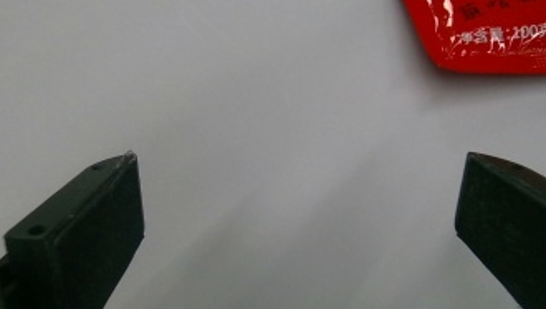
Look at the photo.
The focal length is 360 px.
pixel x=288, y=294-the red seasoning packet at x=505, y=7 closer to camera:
Pixel x=288, y=294
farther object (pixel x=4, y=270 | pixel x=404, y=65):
Pixel x=404, y=65
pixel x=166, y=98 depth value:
16.2 centimetres
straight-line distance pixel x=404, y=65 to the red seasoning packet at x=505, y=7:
4.6 centimetres
